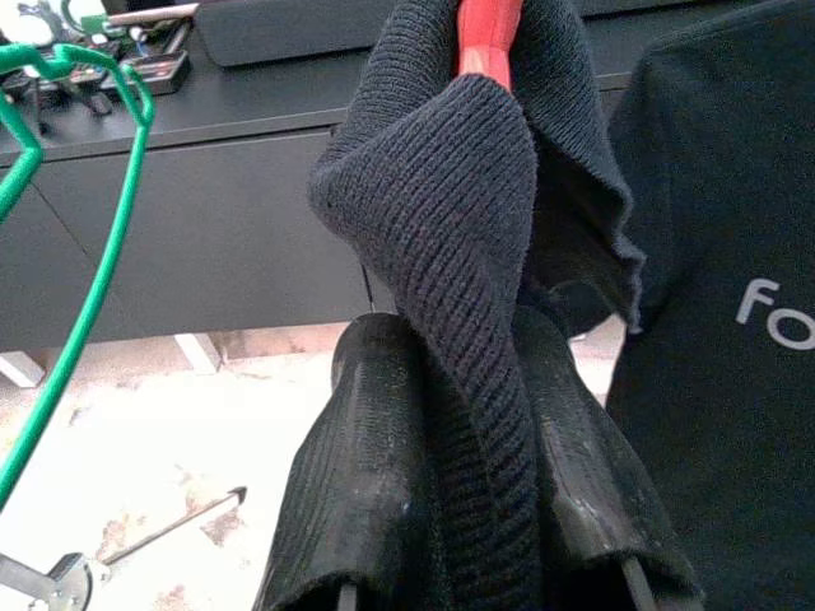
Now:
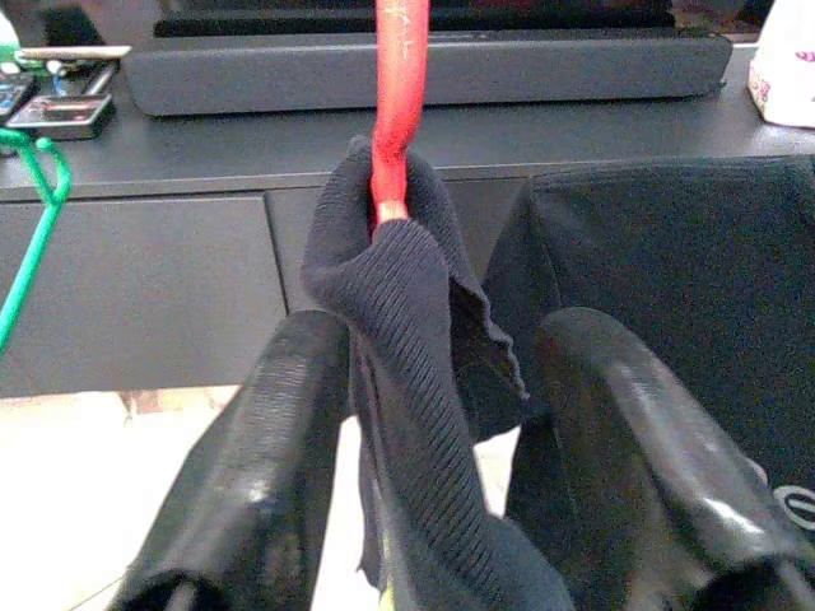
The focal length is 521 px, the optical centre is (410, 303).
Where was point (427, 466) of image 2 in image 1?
moved
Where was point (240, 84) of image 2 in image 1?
[304, 27]
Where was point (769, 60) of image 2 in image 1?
out of view
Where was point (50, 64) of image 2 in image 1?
[132, 30]
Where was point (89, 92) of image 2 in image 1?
[168, 51]
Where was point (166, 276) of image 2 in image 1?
[246, 218]
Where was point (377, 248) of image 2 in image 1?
moved
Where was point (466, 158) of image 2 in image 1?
hidden
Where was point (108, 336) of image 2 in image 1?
[199, 279]
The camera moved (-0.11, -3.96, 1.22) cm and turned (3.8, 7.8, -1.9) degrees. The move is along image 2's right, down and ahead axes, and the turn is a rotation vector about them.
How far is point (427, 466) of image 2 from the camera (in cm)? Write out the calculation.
Same point in image 1: it moved, so can't triangulate
Depth ≈ 7.7 cm
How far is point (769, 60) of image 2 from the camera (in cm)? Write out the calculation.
Same point in image 1: out of view, so can't triangulate
Depth ≈ 66.3 cm
